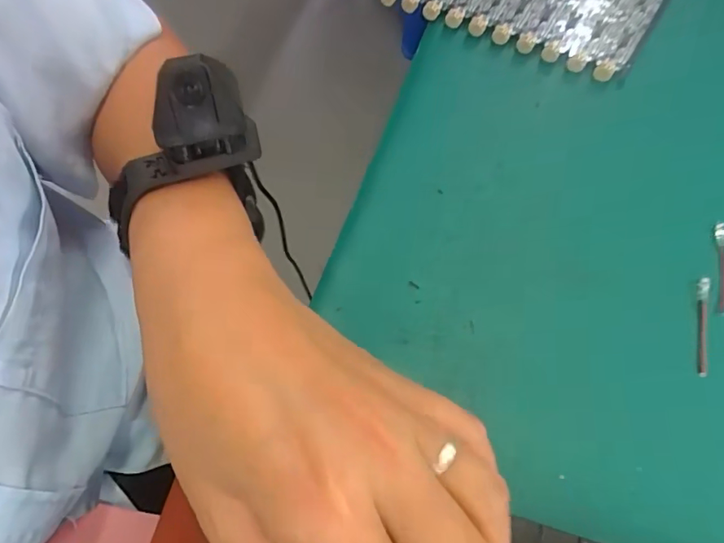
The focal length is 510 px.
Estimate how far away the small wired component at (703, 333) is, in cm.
24.0
